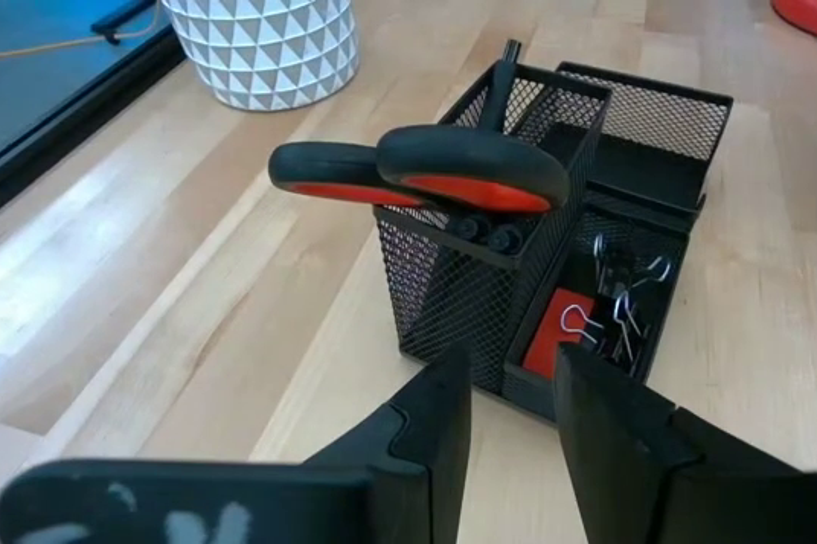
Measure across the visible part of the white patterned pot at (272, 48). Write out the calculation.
Real span ≈ 12.1 cm
Edge pixels: (188, 55), (357, 55)
Apparent span = 357 - 188 = 169 px
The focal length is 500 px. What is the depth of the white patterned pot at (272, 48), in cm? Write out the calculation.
Depth = focal length * real span / apparent span = 500 * 12.1 / 169 = 35.8 cm
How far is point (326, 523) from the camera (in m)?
0.04
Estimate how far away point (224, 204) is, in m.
0.31
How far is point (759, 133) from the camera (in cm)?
34.5
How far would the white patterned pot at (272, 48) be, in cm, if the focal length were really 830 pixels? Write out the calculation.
Depth = focal length * real span / apparent span = 830 * 12.1 / 169 = 59.4 cm
